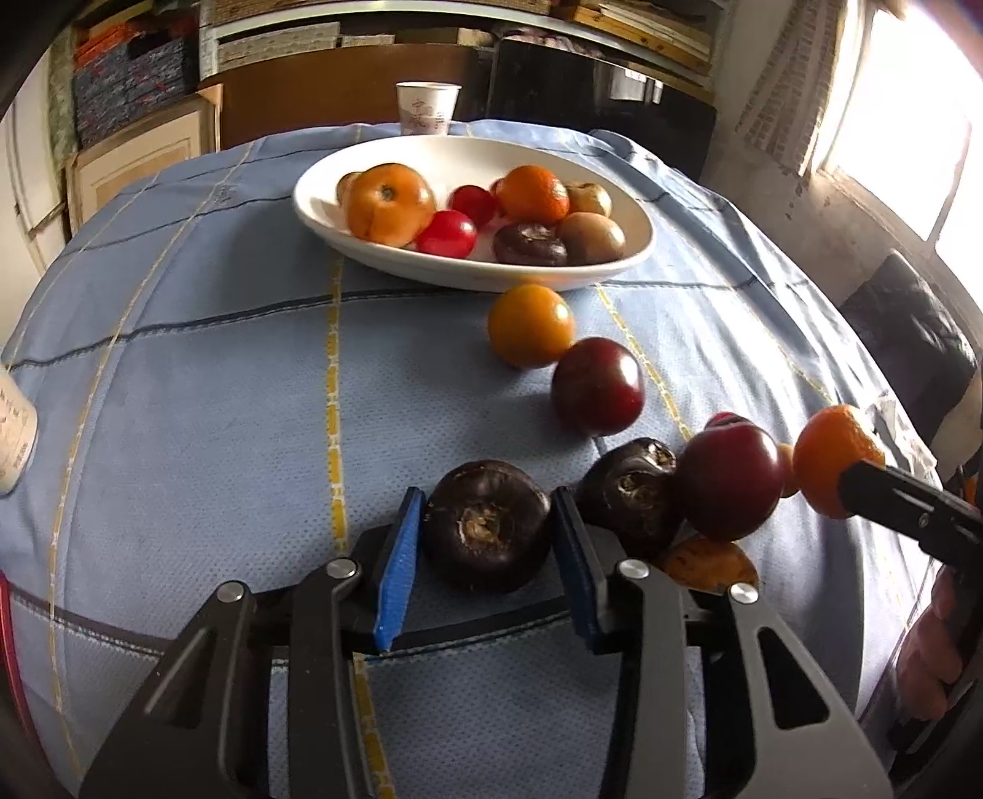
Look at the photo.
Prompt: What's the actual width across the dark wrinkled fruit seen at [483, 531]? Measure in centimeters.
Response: 3.8 centimetres

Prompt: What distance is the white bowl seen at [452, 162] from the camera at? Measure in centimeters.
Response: 30.6 centimetres

